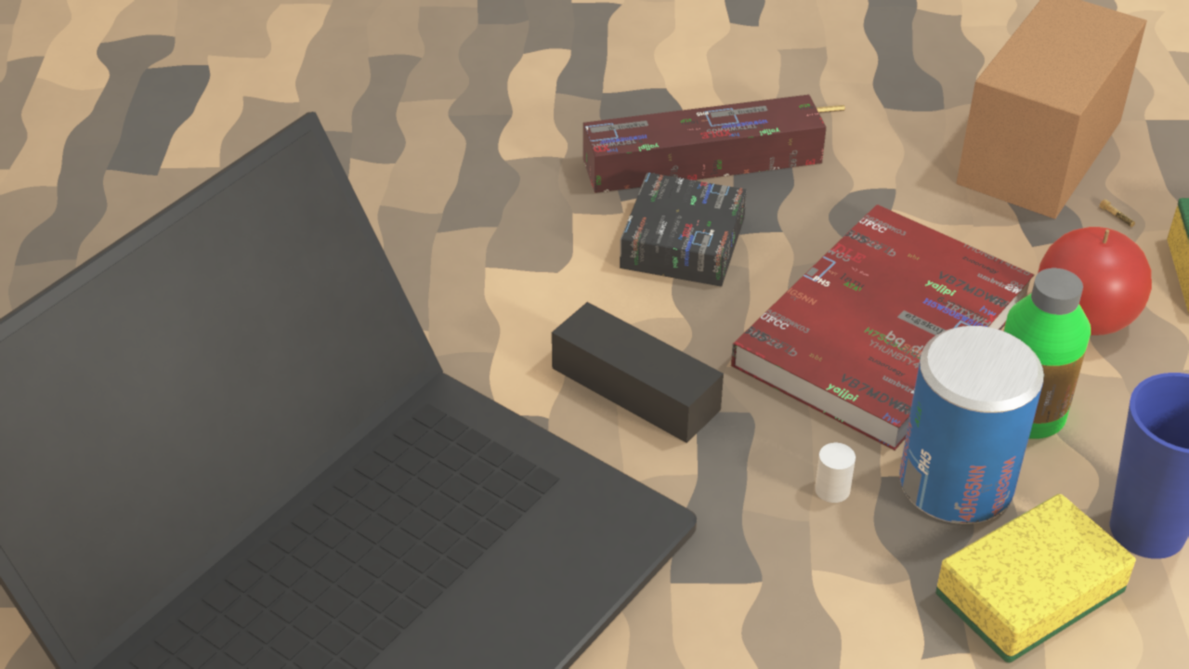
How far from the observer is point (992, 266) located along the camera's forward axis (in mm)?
1237

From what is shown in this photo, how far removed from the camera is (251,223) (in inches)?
41.79

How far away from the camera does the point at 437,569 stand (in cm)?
104.5

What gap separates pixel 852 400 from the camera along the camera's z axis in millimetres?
1138

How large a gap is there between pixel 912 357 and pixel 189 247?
19.10 inches

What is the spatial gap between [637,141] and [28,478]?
0.552 meters

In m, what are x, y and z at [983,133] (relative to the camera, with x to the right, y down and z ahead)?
(0.295, -0.152, 1.300)

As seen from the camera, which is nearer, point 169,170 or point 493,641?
point 493,641

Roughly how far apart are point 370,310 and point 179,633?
245 mm

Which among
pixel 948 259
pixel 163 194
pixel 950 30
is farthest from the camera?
pixel 950 30

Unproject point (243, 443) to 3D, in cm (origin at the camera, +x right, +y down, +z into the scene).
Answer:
(-21.7, 6.8, 106.1)

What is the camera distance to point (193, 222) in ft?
3.389

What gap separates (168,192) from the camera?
1333 mm

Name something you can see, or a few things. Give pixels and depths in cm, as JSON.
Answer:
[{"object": "book", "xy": [875, 321], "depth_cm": 119.5}, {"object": "bolt", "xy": [1116, 212], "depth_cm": 130.9}]

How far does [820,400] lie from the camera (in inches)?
45.57

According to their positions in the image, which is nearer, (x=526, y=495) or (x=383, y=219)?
(x=526, y=495)

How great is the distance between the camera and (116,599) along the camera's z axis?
1.002 m

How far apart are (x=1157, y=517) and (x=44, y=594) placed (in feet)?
2.155
